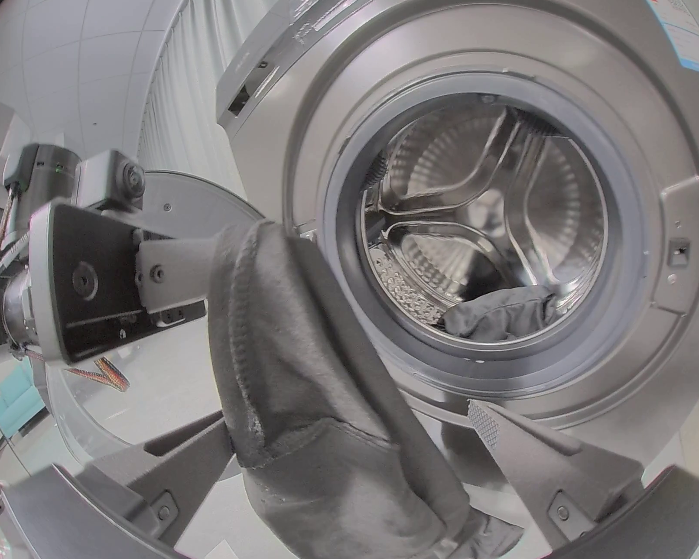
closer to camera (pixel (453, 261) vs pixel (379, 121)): Pixel (379, 121)
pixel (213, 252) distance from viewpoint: 7.9 centimetres
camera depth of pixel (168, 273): 7.4 centimetres
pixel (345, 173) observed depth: 21.8 centimetres
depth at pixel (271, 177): 28.2 centimetres
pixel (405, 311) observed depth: 34.2 centimetres
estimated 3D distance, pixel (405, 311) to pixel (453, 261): 23.3 centimetres
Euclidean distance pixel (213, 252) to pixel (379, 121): 17.7 centimetres
